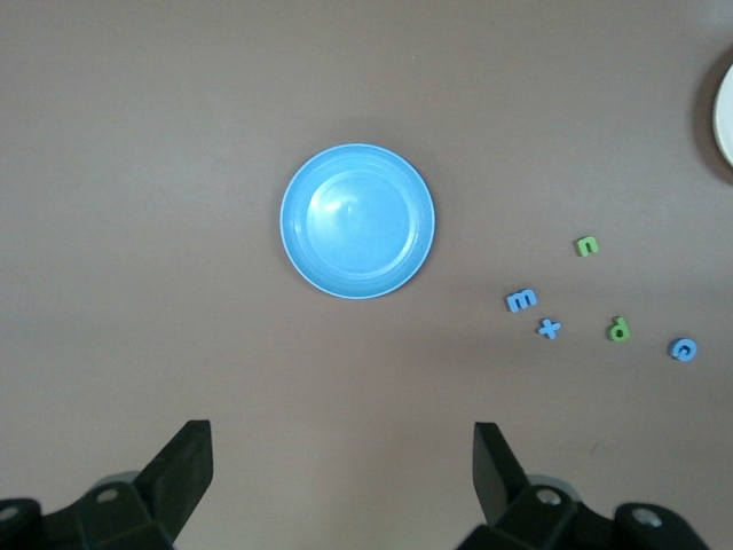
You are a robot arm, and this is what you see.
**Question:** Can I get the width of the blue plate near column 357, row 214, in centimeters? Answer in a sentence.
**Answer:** The blue plate near column 357, row 214 is roughly 19.9 centimeters across.

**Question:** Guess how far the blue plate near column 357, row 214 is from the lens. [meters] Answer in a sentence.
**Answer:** The blue plate near column 357, row 214 appears at a camera distance of 0.589 meters.

